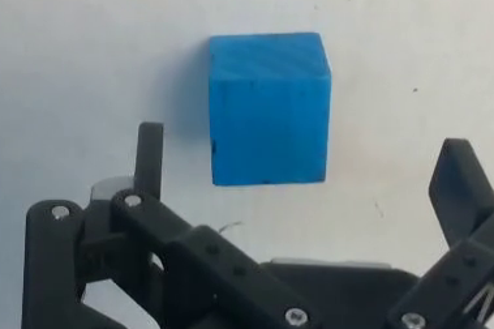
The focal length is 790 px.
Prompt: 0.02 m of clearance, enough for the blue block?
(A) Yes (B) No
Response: B

